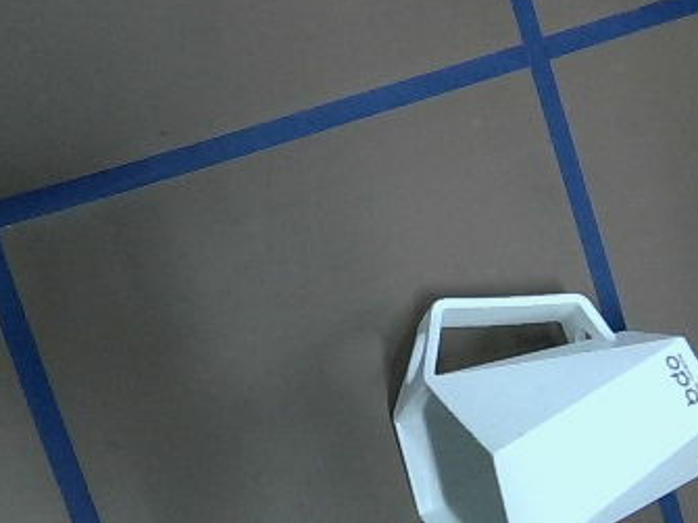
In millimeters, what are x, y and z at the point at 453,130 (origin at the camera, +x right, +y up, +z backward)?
(43, 54, -410)

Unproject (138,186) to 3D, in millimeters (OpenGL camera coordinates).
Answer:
(-80, 29, -368)

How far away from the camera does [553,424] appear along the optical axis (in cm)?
34.1

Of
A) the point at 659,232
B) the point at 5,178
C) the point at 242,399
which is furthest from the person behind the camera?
the point at 659,232

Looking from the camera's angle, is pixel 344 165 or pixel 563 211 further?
pixel 563 211

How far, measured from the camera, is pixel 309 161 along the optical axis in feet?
1.28

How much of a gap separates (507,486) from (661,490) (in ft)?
0.25

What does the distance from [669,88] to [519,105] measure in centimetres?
7.5

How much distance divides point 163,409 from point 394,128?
14.7cm

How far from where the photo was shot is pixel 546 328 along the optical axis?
1.376ft

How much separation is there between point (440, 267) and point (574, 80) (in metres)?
0.10

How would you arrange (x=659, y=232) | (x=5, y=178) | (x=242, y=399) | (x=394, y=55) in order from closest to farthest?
(x=5, y=178), (x=242, y=399), (x=394, y=55), (x=659, y=232)

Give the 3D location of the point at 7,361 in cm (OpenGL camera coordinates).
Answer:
(-12.6, -3.7, -35.0)

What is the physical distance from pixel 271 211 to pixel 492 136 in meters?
0.10

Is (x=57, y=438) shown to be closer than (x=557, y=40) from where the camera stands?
Yes

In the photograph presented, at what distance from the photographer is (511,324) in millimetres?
413

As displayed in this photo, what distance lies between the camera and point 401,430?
39.2 cm

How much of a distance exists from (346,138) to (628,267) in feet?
0.46

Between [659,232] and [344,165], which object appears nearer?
[344,165]

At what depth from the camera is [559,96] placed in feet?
1.40

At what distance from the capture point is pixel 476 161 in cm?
41.2

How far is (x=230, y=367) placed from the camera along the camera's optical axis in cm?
37.5

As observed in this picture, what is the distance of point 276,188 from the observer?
384mm
